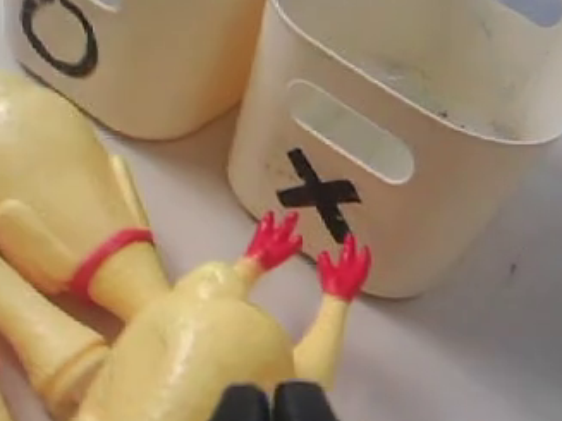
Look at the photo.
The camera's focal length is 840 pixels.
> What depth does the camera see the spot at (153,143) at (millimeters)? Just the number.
539
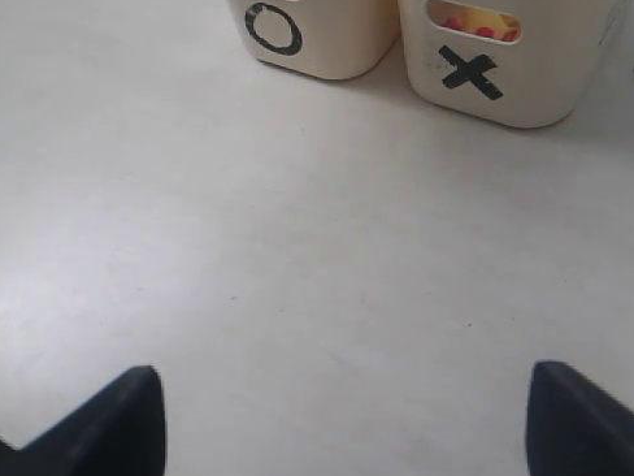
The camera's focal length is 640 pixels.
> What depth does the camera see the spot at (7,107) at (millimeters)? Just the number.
663
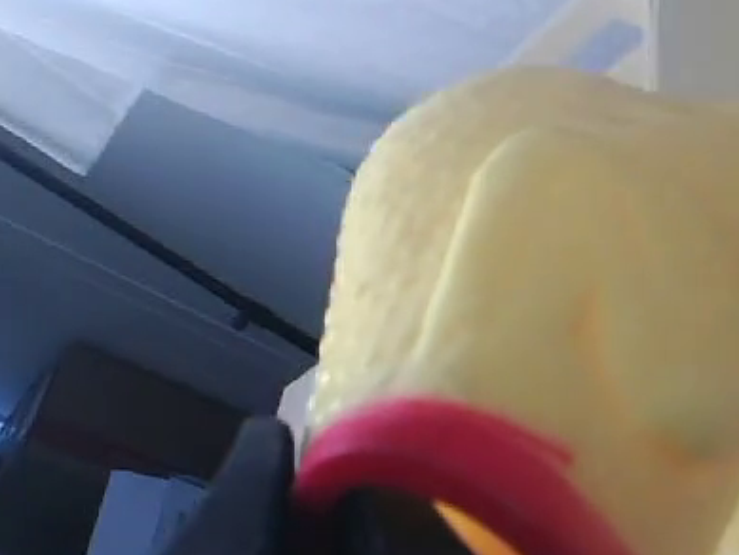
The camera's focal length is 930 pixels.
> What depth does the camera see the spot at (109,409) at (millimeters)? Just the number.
1884
